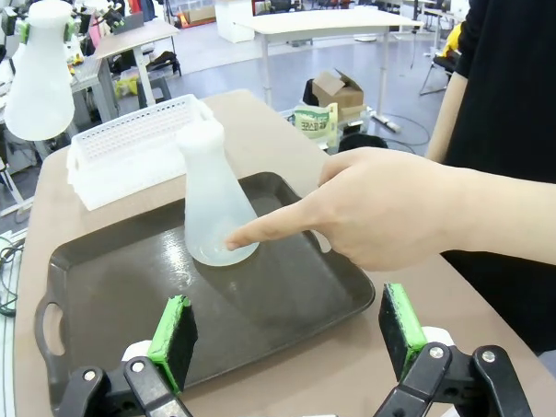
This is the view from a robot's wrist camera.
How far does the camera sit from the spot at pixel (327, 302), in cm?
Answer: 37.5cm.
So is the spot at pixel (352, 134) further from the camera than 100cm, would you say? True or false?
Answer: True.
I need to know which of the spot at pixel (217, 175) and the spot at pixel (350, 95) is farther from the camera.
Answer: The spot at pixel (350, 95).
